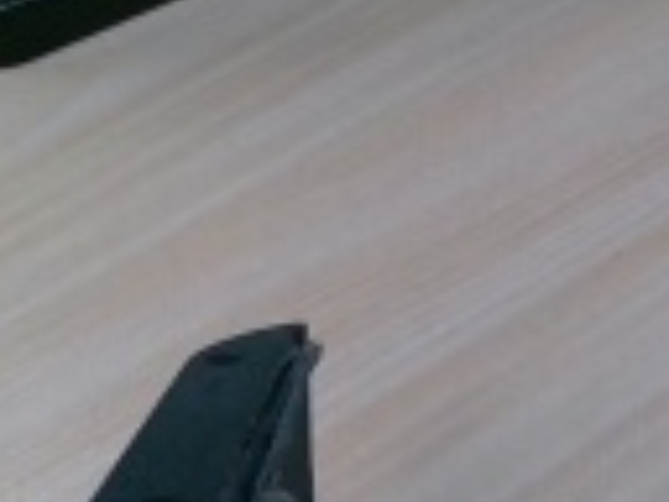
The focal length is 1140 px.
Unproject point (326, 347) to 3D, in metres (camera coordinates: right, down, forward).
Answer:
(-0.001, 0.017, 0.194)

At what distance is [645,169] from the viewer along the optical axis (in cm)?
21.7

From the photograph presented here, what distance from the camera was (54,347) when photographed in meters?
0.20

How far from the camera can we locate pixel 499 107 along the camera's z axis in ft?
0.76

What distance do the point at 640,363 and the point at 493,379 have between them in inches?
0.98

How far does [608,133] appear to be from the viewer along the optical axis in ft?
0.73

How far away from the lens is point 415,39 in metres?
0.25

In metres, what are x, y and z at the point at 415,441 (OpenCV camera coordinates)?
(0.013, 0.031, 0.180)

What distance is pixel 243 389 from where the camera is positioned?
92 mm

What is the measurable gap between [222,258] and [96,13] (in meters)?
0.07

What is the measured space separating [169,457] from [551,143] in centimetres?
15.5

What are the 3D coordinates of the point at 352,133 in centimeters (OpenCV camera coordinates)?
(0.4, -2.3, 22.9)

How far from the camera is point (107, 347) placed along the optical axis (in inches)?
7.80

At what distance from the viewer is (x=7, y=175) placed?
0.750ft

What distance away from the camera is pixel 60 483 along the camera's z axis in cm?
18.1
